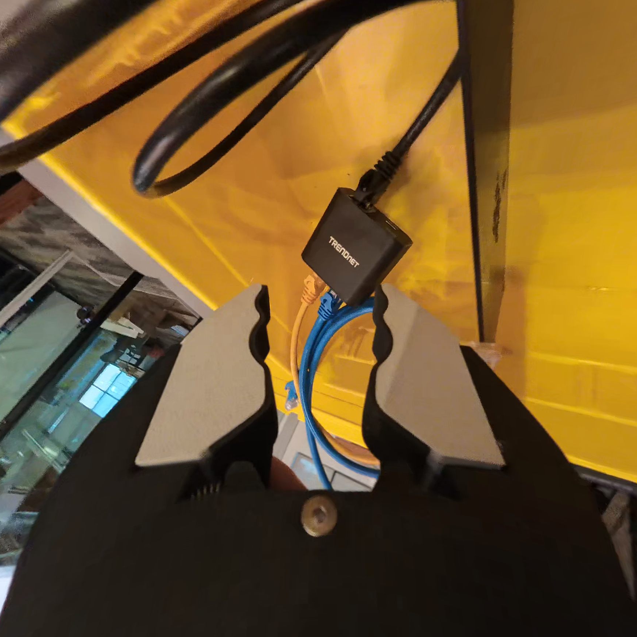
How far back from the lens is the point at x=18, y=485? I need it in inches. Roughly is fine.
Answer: about 145 inches
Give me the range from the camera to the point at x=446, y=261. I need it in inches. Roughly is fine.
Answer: about 8 inches
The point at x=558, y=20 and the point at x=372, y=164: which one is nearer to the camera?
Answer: the point at x=558, y=20
